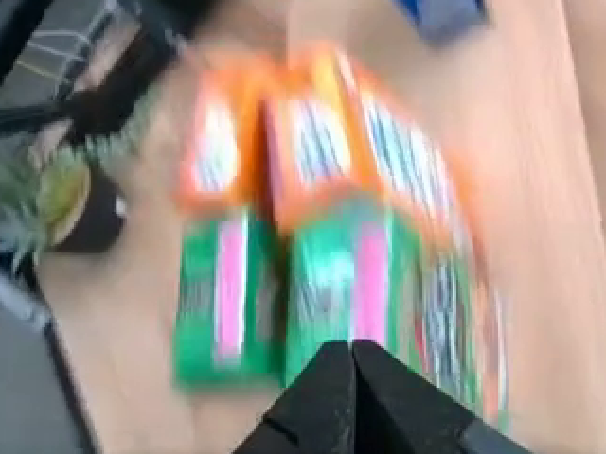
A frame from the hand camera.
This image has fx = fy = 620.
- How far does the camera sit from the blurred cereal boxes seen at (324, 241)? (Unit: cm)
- 23.1 cm.
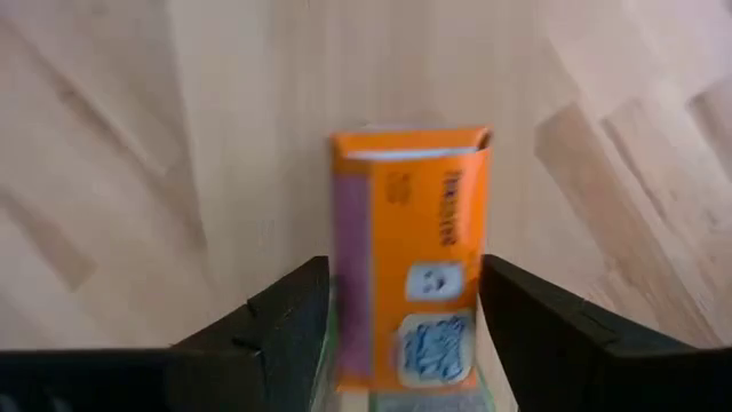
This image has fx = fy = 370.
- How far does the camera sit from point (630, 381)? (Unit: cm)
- 5.2 cm.
